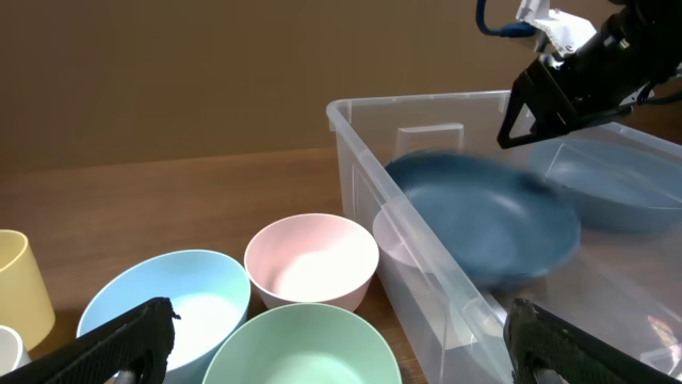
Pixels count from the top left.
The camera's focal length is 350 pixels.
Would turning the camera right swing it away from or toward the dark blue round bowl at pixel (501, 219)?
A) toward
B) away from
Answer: A) toward
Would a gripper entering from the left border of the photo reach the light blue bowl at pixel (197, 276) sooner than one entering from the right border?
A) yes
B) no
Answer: A) yes
